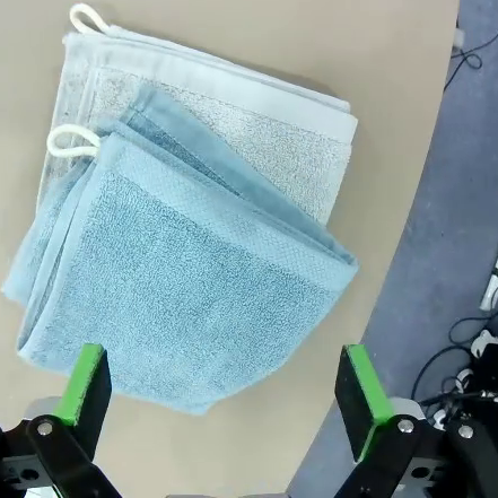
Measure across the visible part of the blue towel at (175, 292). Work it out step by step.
True size ≈ 19.0 cm
Edge pixels: (50, 187), (269, 371)
Apparent size = √((269 − 50)² + (371 − 187)²) = 286 px
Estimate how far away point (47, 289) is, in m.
0.236
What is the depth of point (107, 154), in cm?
21.5
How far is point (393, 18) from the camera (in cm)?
23.8
